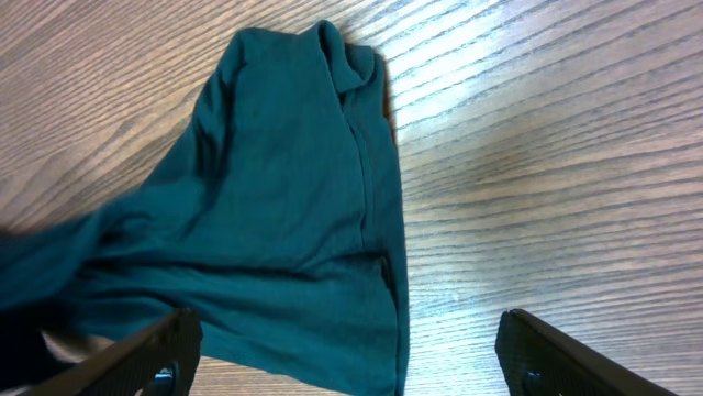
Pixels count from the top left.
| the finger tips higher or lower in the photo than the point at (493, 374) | higher |
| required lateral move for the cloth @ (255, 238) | left |
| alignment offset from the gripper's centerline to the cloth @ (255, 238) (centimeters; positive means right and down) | [-7.2, 7.0] |
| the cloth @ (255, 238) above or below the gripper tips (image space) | above |
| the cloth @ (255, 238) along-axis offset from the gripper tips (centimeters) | 16.1 |
